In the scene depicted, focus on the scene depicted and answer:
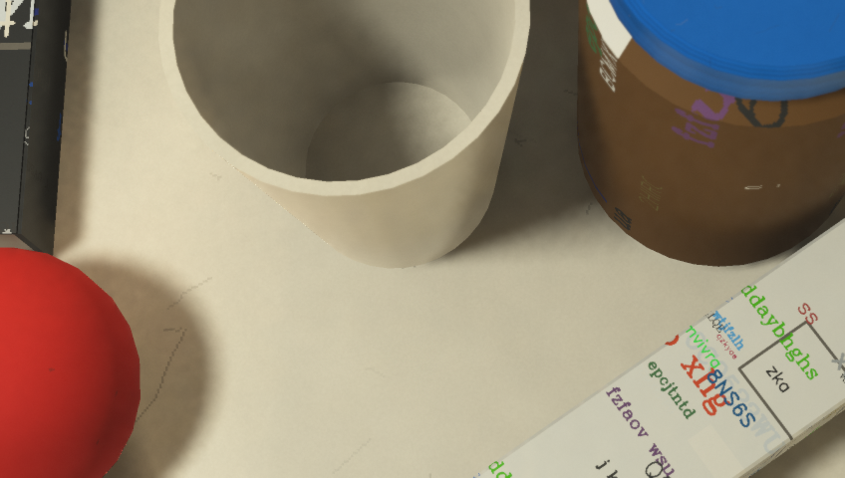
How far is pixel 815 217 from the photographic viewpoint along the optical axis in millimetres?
399

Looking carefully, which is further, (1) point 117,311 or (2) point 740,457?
(1) point 117,311

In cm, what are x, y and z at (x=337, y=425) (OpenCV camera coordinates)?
(-2.2, 4.9, 42.5)

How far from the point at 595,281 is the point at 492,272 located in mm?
27

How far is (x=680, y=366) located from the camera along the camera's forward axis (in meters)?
0.379

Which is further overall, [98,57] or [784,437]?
[98,57]

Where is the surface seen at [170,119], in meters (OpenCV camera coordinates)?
(-0.069, -0.033, 0.450)

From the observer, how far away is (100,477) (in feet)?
1.308

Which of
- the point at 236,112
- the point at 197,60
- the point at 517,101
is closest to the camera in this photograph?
the point at 197,60

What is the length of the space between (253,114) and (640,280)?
0.111 metres

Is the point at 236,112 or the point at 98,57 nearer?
the point at 236,112

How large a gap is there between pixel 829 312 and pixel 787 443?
0.032 metres

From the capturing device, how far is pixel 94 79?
0.456 metres

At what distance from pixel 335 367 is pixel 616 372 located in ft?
0.240

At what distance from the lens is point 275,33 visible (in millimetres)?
394

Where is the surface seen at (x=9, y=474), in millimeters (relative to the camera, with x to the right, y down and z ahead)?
(-95, 54, 376)

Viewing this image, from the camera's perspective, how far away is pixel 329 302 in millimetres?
433

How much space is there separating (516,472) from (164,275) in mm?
119

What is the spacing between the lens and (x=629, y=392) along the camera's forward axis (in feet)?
1.243

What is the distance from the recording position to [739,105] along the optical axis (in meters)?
0.312

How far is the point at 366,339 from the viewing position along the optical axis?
430 millimetres

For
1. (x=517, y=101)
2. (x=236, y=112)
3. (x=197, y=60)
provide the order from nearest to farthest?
(x=197, y=60) → (x=236, y=112) → (x=517, y=101)
